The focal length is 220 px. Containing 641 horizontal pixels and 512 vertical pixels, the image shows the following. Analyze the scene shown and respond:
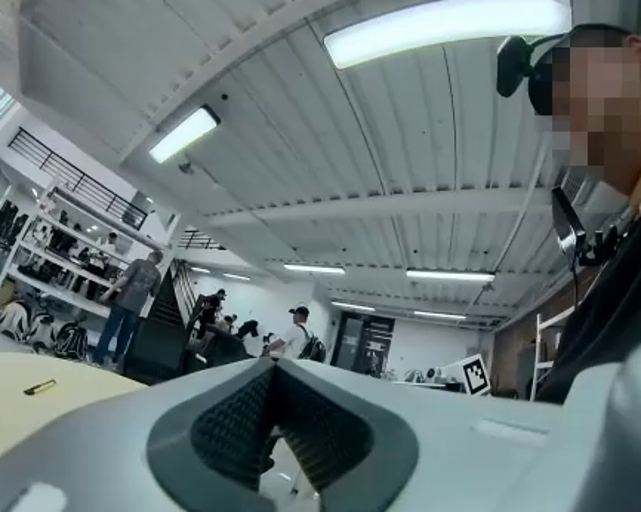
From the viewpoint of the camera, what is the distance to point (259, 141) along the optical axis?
2.048 m

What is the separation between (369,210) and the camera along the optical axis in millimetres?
2523

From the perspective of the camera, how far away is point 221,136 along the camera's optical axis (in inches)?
80.37

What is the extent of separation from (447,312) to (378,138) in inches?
179.81

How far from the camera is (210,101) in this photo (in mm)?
1616

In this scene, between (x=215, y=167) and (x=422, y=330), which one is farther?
(x=422, y=330)

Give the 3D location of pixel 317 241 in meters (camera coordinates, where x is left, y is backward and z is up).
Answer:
(0.048, -3.996, 0.250)

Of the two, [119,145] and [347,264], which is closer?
[119,145]

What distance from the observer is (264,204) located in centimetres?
320.6

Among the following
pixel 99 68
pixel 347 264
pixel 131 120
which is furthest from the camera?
pixel 347 264

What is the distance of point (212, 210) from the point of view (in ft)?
12.192

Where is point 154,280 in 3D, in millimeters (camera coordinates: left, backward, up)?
(2143, -2411, -346)

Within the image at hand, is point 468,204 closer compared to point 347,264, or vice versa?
point 468,204

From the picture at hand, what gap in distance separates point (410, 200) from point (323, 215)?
1.044 meters

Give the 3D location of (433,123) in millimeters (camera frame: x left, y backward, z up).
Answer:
(-904, -1540, 995)

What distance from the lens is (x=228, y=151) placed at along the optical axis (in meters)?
2.251

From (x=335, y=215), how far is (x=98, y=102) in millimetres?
3319

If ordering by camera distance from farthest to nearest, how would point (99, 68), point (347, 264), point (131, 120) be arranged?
point (347, 264) > point (131, 120) > point (99, 68)

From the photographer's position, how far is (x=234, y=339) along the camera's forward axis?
959 mm

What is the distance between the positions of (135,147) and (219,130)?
1.225 metres

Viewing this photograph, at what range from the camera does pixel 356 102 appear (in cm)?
151.6

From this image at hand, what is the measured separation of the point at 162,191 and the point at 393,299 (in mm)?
5378

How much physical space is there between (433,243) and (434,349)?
3321 millimetres
